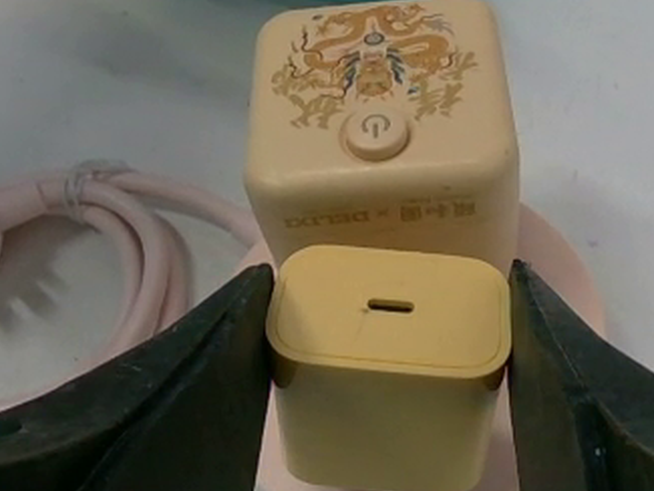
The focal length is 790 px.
Camera distance of the yellow plug @ (387,316) (millimetres)? Return JSON. -> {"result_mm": 138}
Between point (89,87) and point (483,61), what's closest to the camera? Return JSON. -> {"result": "point (483,61)"}
Along the viewing direction, how far away is point (327,463) (millimetres)? Return JSON. -> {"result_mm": 157}
Quick one: the cream cube socket @ (381,125) nearer the lens than point (508,31)? Return JSON. -> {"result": true}
From the camera's point of view, is point (95,326) more than 300 millimetres away? Return JSON. -> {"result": false}
